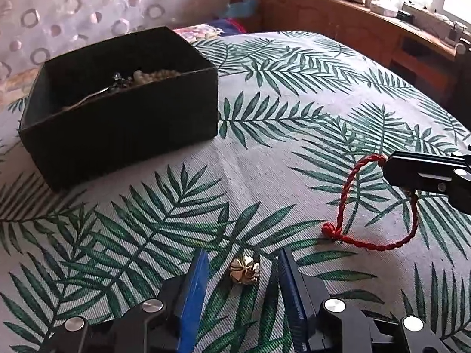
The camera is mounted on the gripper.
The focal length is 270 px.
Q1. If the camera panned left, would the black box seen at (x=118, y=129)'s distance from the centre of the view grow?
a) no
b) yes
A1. a) no

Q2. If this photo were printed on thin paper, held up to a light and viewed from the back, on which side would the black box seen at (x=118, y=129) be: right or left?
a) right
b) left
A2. a) right

